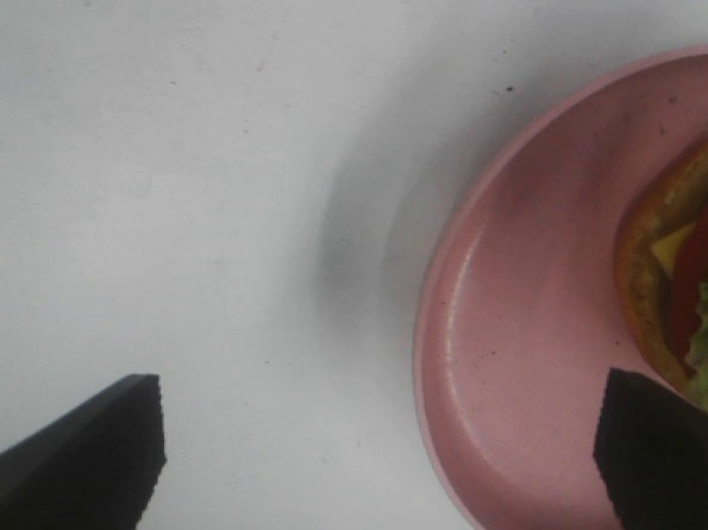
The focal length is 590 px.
Q: Which edge of the burger, left or right as the camera sees it, should a person grab to hold it at the end nearest the gripper?
A: Left.
Q: Stitching this image onto the left end of a panorama, would the pink plate near <521, 332> sit nearer the stitch line than the far edge?
A: Yes.
